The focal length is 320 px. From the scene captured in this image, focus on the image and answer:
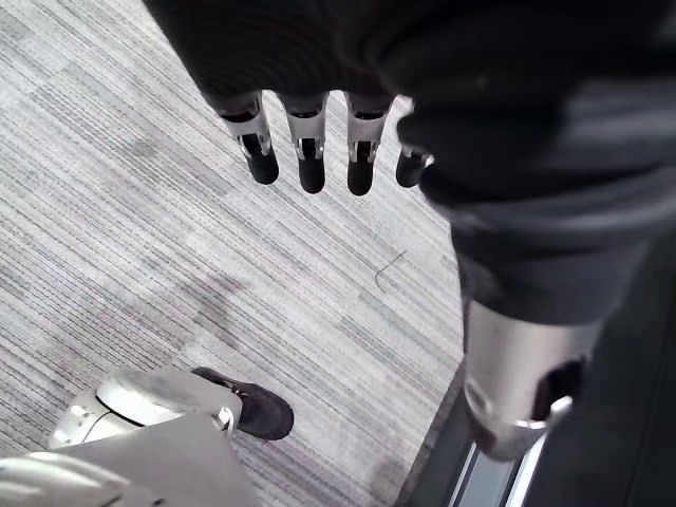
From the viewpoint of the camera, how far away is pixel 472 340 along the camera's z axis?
8.6 cm

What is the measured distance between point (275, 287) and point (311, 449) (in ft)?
0.92

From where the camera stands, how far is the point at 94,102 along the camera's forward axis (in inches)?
22.11

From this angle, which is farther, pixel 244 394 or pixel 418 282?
pixel 418 282

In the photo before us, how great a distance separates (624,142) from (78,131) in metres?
0.73

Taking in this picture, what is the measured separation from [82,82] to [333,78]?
28.32 inches

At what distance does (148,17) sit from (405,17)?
2.687ft

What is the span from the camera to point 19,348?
45.7 centimetres

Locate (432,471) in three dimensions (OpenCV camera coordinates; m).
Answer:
(0.148, 0.361, 0.558)

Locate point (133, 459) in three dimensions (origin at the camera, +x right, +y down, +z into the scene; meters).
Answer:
(-0.126, 0.116, 0.190)

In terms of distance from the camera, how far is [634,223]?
0.06m

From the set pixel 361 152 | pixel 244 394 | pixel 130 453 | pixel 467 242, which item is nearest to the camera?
pixel 467 242

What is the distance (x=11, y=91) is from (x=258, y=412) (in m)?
0.67

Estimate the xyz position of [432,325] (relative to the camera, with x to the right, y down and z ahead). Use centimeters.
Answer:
(17.7, 13.1, 66.9)

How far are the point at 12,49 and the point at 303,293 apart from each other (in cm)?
66.0

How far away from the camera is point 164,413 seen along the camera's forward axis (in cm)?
25.9

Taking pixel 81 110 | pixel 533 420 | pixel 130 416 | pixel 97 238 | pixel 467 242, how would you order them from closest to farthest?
pixel 467 242 → pixel 533 420 → pixel 130 416 → pixel 97 238 → pixel 81 110

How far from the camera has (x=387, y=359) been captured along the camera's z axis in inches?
24.36

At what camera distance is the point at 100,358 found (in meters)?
0.48

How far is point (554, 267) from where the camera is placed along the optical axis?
63 mm

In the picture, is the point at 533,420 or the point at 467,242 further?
the point at 533,420

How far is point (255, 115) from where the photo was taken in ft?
0.43

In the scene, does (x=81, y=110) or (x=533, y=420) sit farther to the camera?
(x=81, y=110)
